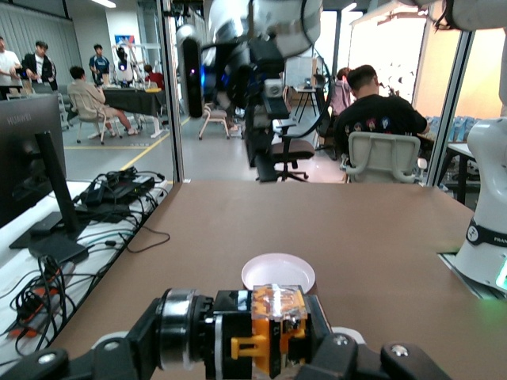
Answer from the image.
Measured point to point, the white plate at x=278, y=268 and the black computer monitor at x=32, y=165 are 0.870 meters apart.
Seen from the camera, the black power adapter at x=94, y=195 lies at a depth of 1.254 meters.
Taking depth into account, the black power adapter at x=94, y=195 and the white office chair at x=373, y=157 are 1.701 meters apart.
